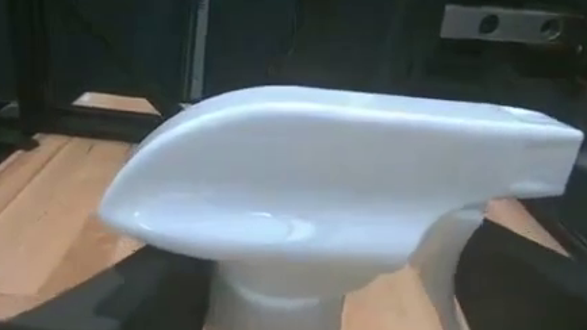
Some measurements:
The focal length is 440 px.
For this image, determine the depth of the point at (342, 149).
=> Approximately 7.6cm.
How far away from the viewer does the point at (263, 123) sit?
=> Approximately 7.3cm.
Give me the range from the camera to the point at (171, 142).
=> Approximately 7.3cm.
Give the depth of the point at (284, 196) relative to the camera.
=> Approximately 7.8cm.
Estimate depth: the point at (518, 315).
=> Approximately 7.8cm.
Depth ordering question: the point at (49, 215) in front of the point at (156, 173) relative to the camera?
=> Nope.
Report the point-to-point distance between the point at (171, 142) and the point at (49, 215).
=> Approximately 47.9cm.
